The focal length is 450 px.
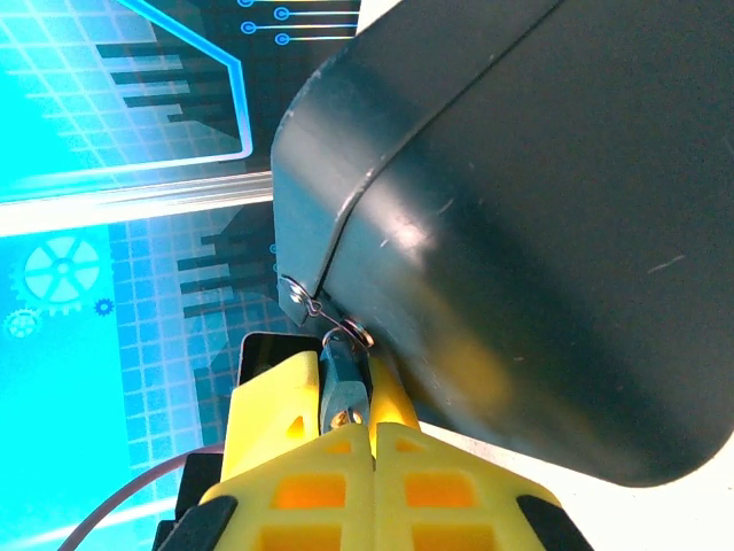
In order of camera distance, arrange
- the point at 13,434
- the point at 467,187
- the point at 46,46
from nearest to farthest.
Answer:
the point at 467,187 → the point at 46,46 → the point at 13,434

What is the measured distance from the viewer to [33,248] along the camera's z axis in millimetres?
756

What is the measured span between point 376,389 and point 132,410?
0.722 meters

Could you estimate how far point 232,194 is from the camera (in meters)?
0.819

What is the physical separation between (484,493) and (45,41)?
0.636m

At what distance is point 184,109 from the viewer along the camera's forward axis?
0.629m

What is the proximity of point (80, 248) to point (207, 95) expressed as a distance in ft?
1.219

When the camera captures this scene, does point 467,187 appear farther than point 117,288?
No

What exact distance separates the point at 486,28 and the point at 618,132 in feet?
0.080

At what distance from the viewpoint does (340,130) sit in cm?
6.2

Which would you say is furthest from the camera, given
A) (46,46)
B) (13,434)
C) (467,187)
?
(13,434)

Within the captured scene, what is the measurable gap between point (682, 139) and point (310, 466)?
2.95 inches

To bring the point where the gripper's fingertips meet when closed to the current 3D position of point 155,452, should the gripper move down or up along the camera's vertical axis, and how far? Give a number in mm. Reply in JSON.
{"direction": "down", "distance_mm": 235}

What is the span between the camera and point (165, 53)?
0.534m

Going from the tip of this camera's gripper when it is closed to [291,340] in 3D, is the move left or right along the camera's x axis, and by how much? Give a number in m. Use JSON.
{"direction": "left", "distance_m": 0.038}

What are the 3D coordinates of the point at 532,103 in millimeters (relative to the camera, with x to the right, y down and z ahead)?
(23, -25, 63)

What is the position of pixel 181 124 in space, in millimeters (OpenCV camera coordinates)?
(-276, -229, 658)

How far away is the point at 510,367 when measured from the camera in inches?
2.70

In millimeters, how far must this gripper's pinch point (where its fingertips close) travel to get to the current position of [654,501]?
174

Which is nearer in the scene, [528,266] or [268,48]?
[528,266]

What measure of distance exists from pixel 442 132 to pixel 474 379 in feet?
0.139

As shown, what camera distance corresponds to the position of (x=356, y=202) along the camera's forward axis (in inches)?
2.54

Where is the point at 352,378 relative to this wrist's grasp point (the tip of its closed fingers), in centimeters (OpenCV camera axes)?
(-0.5, -1.0, 1.9)

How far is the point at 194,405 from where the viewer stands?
0.725 meters

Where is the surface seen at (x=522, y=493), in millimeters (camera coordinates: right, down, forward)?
(22, 30, 64)

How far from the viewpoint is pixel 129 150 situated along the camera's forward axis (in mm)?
687
